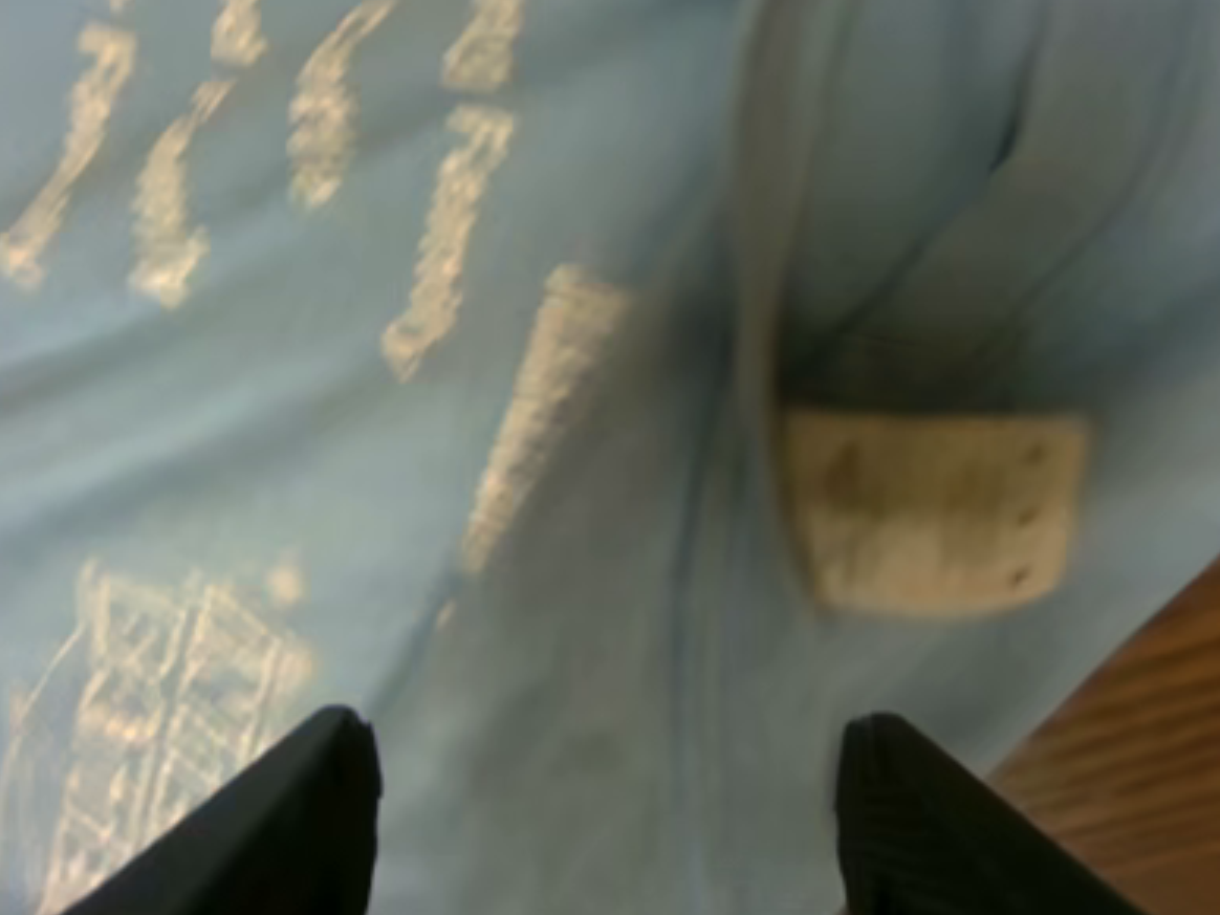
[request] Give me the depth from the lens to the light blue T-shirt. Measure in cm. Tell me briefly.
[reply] Around 14.7 cm.
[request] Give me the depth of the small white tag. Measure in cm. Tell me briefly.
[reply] Around 13.7 cm.
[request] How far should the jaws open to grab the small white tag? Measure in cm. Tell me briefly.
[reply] About 3.7 cm across.
